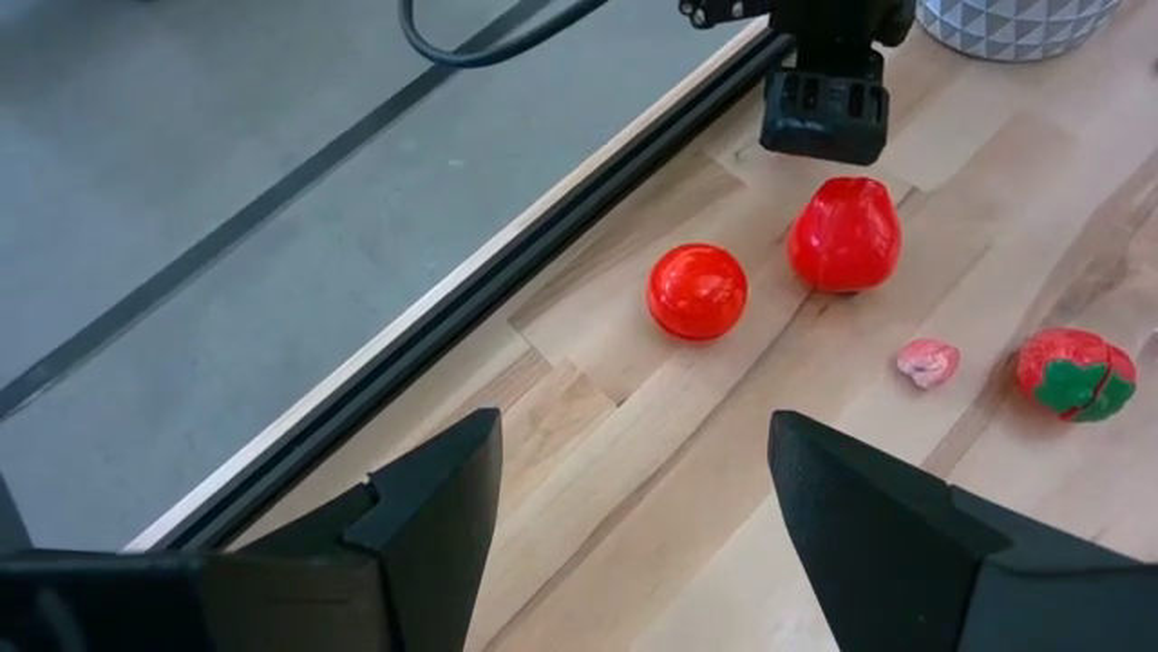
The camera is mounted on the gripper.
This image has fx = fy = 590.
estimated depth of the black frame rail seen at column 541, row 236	36.6cm
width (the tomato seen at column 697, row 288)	5.4cm
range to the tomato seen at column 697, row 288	30.8cm
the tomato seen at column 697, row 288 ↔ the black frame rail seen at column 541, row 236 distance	11.0cm
